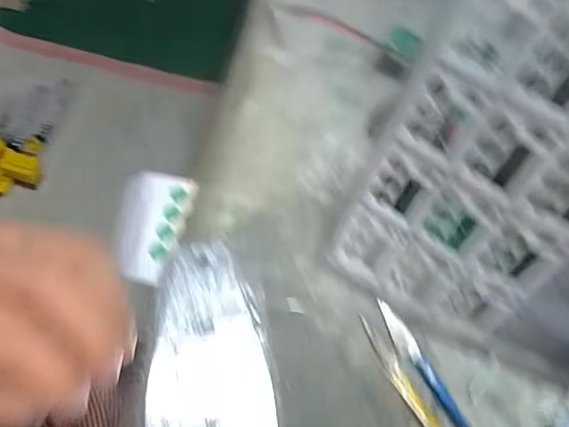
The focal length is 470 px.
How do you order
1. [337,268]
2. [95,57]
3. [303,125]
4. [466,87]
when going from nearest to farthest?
[466,87] → [337,268] → [303,125] → [95,57]

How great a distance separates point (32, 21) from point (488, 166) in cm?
144.9

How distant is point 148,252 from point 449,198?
0.18 meters

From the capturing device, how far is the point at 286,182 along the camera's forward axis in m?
0.31

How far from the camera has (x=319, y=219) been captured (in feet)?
0.98

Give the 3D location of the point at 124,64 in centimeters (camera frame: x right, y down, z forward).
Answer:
(-42.4, -39.5, 126.9)

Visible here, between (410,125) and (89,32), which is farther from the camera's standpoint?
(89,32)

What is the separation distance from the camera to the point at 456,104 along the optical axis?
0.698 feet

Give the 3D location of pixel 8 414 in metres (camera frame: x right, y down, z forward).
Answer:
(-0.102, 0.074, 0.172)

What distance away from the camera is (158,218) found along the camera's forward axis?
11.76 inches

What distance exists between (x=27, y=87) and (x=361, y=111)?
1.07 m

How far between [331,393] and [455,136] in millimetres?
150

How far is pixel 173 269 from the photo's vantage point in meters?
0.27

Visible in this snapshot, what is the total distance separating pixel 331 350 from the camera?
0.27m

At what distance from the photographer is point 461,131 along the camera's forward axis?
8.49 inches

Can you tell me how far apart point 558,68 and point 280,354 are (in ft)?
0.61

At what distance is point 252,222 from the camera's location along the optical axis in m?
0.29

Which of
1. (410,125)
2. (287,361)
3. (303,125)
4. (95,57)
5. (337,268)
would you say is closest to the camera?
(410,125)

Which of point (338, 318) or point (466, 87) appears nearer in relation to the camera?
point (466, 87)

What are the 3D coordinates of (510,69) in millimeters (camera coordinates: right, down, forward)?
(92, -58, 194)

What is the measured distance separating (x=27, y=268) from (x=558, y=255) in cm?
22.1

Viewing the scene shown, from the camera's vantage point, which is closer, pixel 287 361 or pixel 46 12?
pixel 287 361

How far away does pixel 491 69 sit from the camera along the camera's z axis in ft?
0.65
